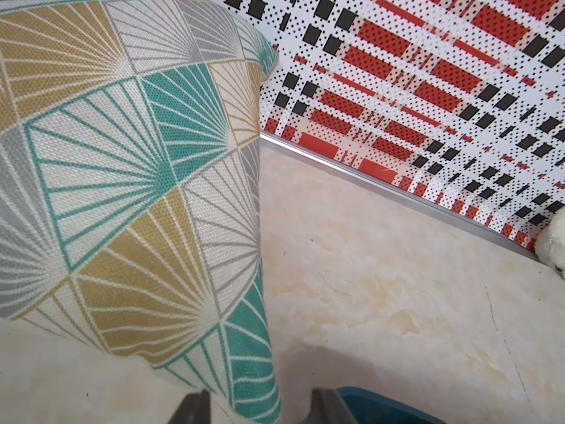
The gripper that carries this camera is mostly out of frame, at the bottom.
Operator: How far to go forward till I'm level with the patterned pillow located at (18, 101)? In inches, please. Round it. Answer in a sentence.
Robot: Along the tool axis, the patterned pillow located at (18, 101) sits beyond the tool tip by 5 inches.
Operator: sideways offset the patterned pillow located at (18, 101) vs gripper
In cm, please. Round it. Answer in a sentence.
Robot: Relative to the jaws, the side-to-side position of the patterned pillow located at (18, 101) is 12 centimetres left.
